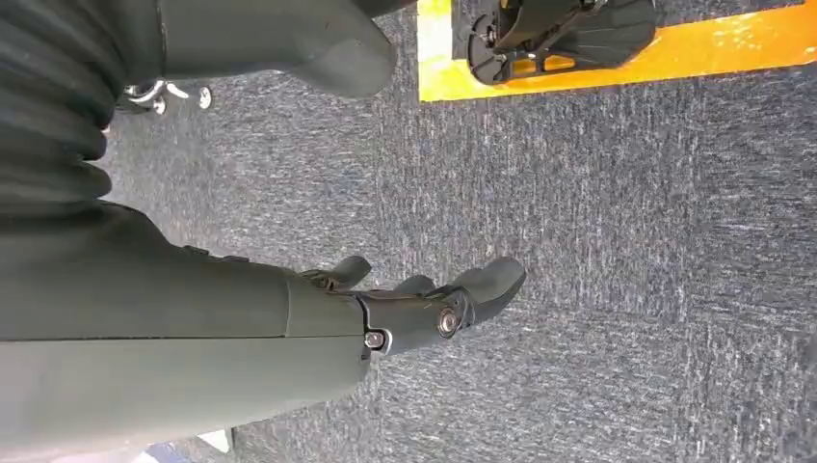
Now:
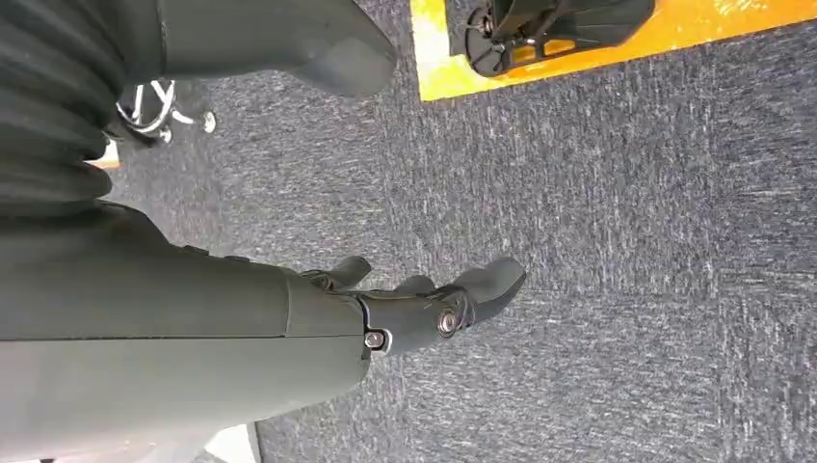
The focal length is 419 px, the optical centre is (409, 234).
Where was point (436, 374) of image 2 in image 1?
[411, 370]
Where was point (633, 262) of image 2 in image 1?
[610, 280]
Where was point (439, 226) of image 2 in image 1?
[427, 226]
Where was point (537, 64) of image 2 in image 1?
[536, 77]
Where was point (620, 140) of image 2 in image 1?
[609, 161]
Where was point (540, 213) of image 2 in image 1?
[525, 224]
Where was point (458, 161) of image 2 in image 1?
[450, 164]
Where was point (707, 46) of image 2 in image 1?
[700, 79]
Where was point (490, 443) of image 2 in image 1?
[458, 440]
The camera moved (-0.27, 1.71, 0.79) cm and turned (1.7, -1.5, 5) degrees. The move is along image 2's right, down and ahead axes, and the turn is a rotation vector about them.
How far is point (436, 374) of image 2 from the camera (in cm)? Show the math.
Match in image 1: (411, 370)
Lens distortion: small
Without the rotation = (411, 370) rotated by (-1.7, 1.5, -5) degrees = (435, 383)
Shift in y = 383 − 374 = 9 px, too small to triangulate
Estimated depth ≈ 71.4 cm
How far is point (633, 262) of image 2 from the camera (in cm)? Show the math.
Match in image 1: (610, 280)
Lens distortion: small
Without the rotation = (610, 280) rotated by (-1.7, 1.5, -5) degrees = (628, 275)
Shift in y = 275 − 262 = 13 px
Pixels from centre = 275 − 234 = 41 px
Depth = (focal length × move down − pixels from centre × move ahead) / shift = (419 × 1.71 − 41 × 0.79) / 13 = (716.49 − 32.39) / 13 = 684.1 / 13 = 52.6 cm
